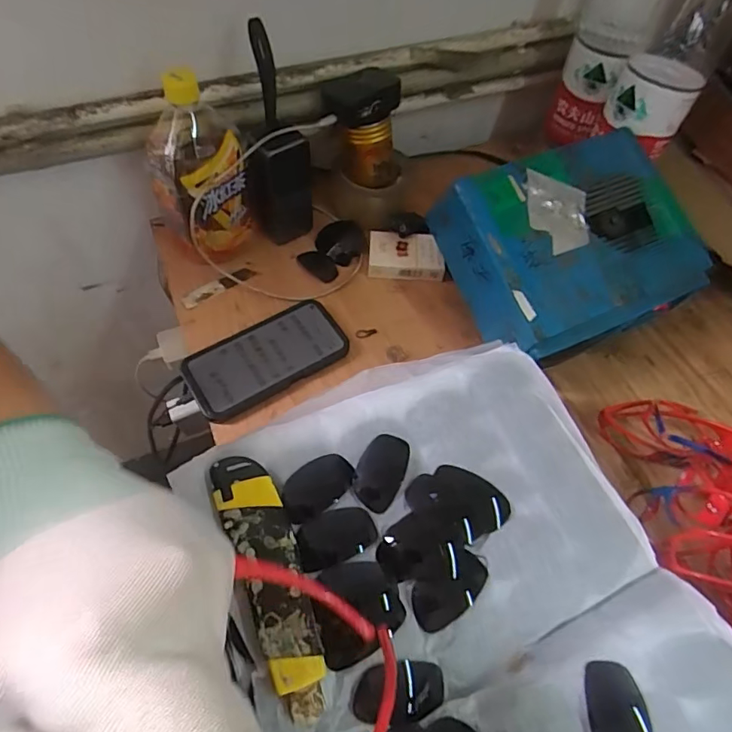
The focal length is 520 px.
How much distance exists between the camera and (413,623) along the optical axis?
0.324 metres

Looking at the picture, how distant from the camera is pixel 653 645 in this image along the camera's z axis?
1.040ft

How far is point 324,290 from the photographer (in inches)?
23.78

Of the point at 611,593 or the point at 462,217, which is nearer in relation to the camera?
the point at 611,593

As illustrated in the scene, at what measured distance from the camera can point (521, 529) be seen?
0.353m

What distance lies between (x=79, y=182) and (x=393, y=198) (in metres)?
0.356

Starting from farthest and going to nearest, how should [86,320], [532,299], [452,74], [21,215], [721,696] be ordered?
[86,320]
[452,74]
[21,215]
[532,299]
[721,696]

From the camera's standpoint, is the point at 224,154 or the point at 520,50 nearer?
the point at 224,154

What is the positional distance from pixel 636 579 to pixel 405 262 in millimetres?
397

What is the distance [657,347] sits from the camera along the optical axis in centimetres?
59.8

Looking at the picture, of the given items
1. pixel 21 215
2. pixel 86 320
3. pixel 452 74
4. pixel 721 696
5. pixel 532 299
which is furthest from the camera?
pixel 86 320

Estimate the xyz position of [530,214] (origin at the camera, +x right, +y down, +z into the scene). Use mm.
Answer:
(162, -150, 512)

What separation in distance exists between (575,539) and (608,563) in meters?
0.025

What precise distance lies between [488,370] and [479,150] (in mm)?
472

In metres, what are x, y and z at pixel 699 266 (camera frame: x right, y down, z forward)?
(0.342, -0.102, 0.533)

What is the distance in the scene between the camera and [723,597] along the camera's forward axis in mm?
436

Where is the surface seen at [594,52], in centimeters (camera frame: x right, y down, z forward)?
(27.6, -37.8, 62.5)

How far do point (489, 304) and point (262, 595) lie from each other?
1.099ft

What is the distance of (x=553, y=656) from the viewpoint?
1.046 ft

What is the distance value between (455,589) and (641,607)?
118 mm

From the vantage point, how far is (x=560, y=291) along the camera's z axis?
0.493 meters

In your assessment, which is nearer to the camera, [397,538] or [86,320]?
[397,538]

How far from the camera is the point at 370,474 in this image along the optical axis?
0.383 meters
